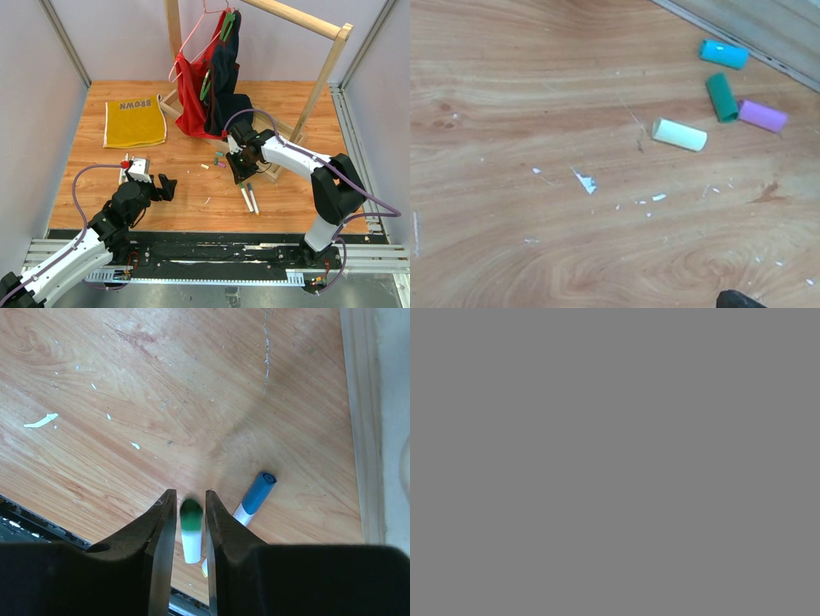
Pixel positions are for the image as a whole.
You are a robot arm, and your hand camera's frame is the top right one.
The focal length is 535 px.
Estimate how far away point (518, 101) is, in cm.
29.4
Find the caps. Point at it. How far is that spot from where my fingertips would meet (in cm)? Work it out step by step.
Where the fingertips would meet: pixel (560, 298), depth ≈ 14.9 cm
Caps: pixel (721, 97), depth ≈ 32.7 cm
Ahead = object depth - fingertip depth = 32.7 - 14.9 = 17.8 cm
Right of the fingertips ≈ 9.8 cm
Down from the fingertips ≈ -10.1 cm
Straight-line distance = √(ahead² + right² + down²) = √(17.8² + 9.8² + (-10.1)²) = 22.7 cm
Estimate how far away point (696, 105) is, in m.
0.329
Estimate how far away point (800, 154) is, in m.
0.338
